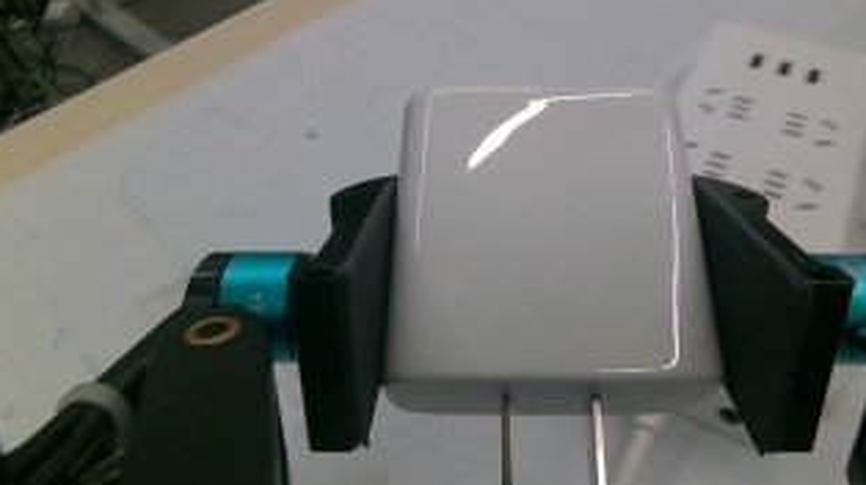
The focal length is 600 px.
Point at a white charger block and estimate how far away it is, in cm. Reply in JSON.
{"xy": [550, 298], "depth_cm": 9.0}
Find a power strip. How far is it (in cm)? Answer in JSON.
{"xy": [773, 100], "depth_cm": 29.0}
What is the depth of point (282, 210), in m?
0.296
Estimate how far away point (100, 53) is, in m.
1.499
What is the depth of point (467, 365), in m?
0.086
